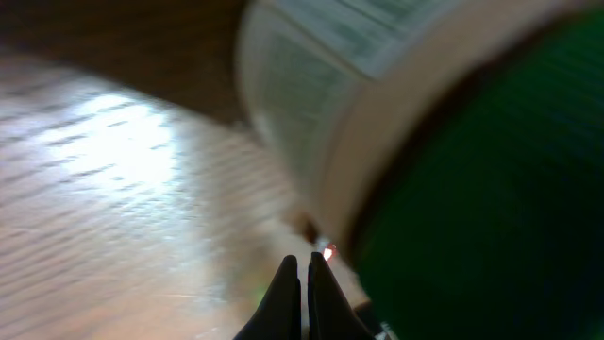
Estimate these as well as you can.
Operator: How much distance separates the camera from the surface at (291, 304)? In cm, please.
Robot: 6.7
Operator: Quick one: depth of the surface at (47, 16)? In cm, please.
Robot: 6.2
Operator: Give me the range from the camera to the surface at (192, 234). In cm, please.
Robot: 12.5
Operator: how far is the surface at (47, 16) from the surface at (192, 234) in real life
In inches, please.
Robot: 3.4
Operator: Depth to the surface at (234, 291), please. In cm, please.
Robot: 17.2
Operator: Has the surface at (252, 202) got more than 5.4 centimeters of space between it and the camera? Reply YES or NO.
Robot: YES
